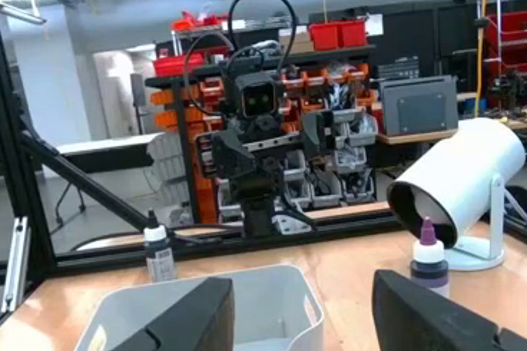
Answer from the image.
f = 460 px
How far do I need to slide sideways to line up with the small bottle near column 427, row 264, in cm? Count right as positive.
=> 14.1
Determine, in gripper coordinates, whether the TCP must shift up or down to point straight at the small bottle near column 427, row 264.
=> down
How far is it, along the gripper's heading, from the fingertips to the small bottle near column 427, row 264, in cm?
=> 28.4
